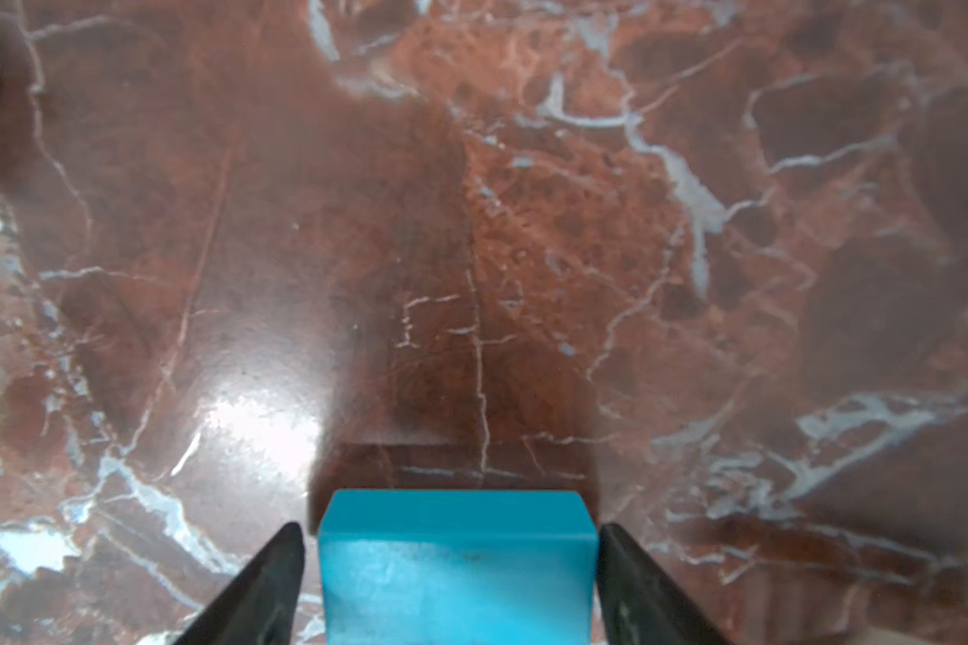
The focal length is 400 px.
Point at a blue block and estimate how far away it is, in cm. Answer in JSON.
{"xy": [451, 569], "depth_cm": 8.6}
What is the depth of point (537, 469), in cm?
9.7
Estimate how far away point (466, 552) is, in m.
0.09
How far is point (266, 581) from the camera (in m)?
0.07
